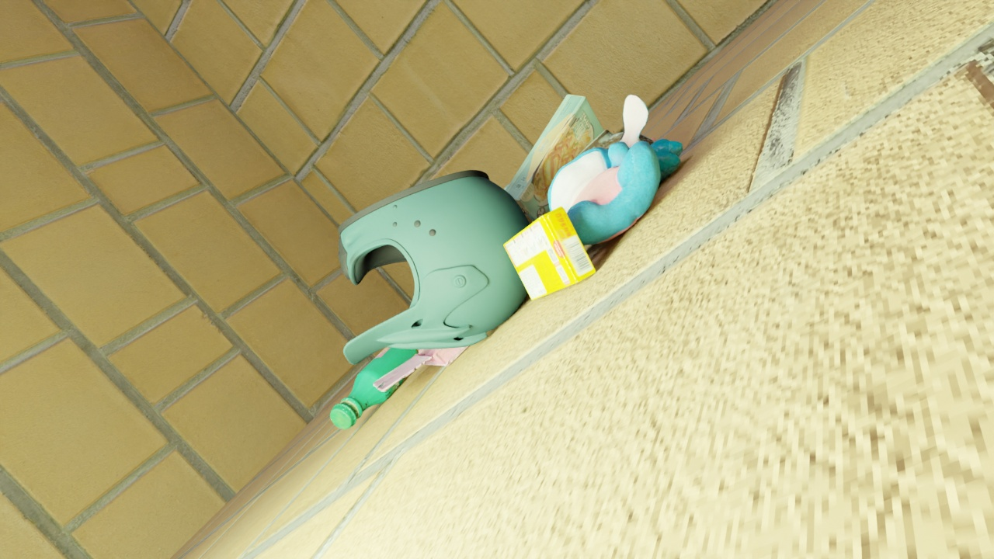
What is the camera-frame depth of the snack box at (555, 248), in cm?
76.9
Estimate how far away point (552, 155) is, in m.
1.070
